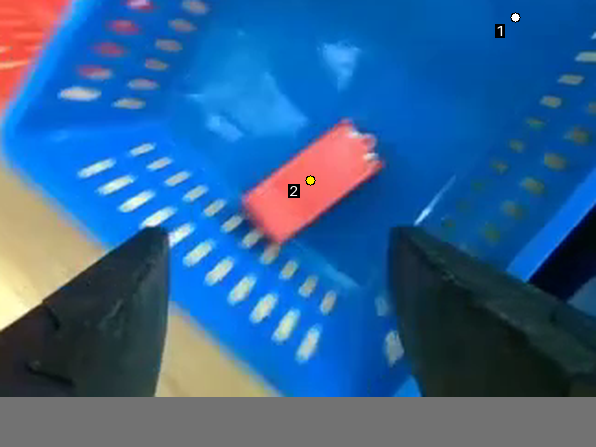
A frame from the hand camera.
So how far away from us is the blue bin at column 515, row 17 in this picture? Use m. 0.161 m.
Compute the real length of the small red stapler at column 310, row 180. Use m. 0.040 m.
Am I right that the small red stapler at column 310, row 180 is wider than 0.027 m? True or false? False.
